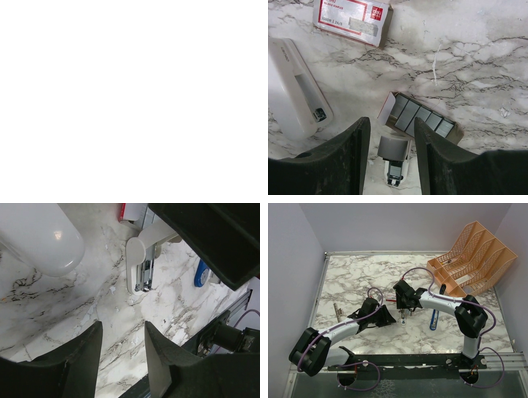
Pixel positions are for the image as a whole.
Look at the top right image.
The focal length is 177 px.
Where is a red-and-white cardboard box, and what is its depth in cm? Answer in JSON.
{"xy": [351, 20], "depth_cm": 15.7}
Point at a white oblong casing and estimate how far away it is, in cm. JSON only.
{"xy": [273, 77], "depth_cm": 15.8}
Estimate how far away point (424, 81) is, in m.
0.18
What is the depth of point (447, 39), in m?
0.16
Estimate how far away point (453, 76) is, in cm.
17.2
